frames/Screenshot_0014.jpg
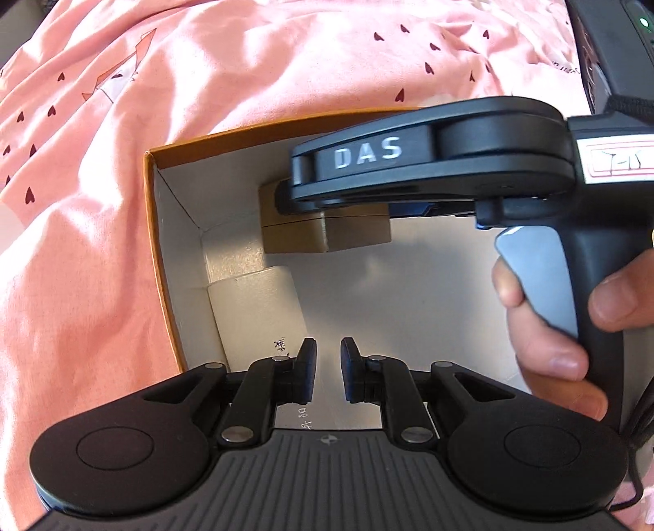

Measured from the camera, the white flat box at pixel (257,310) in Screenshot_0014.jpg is 8 inches away.
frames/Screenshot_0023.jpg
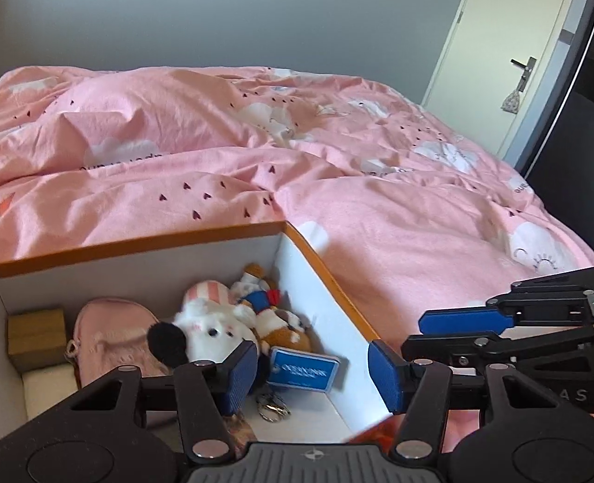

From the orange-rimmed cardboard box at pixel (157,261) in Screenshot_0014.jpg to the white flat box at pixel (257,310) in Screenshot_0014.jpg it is 4 inches.
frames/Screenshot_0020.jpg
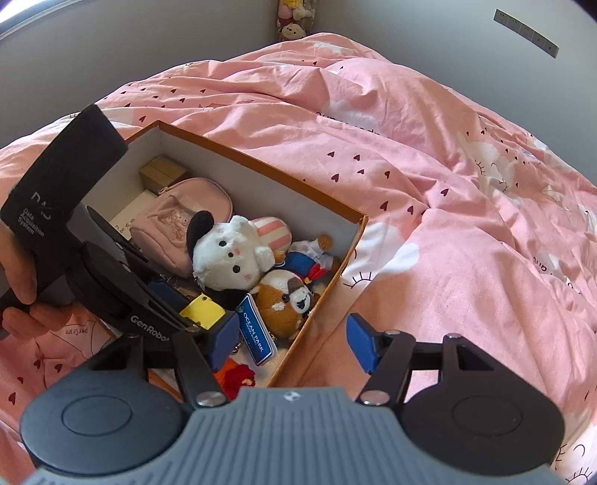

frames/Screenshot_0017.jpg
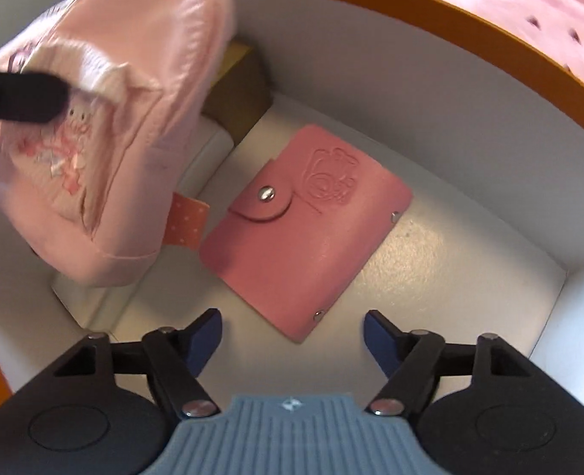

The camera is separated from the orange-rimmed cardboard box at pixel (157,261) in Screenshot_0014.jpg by 4 inches.
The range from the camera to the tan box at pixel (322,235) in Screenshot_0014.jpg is 6 inches.
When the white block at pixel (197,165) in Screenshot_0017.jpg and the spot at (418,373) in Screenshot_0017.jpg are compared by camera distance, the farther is the white block at pixel (197,165) in Screenshot_0017.jpg.
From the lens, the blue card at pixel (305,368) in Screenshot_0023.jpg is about 11 inches away.
